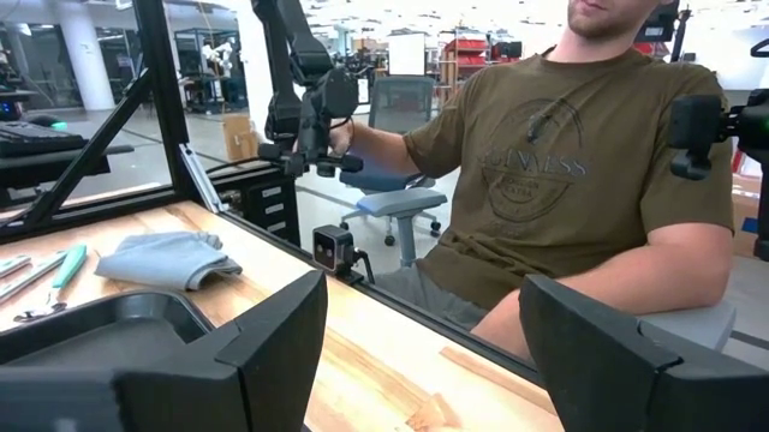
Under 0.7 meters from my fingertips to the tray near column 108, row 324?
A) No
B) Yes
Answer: B)
